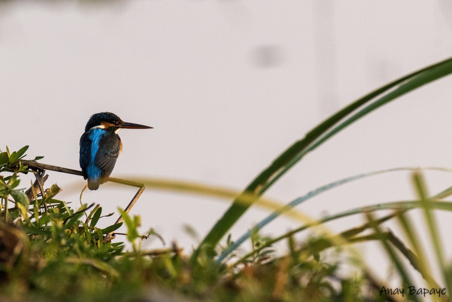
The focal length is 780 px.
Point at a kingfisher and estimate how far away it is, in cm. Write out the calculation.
Location: (101, 147)
Opposite edges: (88, 187), (114, 114)
Apparent span = √((114 - 88)² + (187 - 114)²) = 77 px
True span ≈ 13.0 cm
Distance = focal length · true span / apparent span = 780 · 13.0 / 77 = 131.7 cm
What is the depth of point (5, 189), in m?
0.61
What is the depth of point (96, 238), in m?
0.62
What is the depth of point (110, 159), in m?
1.30
